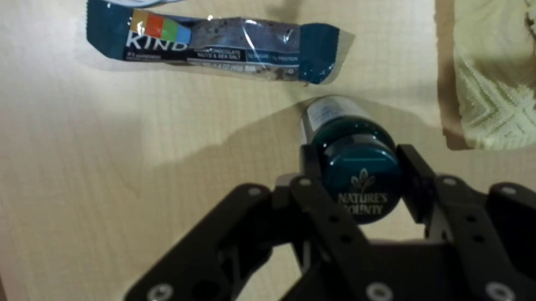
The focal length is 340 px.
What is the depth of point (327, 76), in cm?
24.2
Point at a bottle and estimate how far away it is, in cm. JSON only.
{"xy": [353, 128], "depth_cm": 17.3}
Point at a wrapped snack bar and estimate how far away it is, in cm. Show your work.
Location: (213, 45)
Edge pixels: (85, 27), (338, 56)
Apparent size = √((338 - 85)² + (56 - 27)²) = 255 px
Actual size ≈ 15.5 cm
Depth = focal length · actual size / apparent size = 340 · 15.5 / 255 = 20.7 cm
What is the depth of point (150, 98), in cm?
25.1
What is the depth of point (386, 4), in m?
0.25
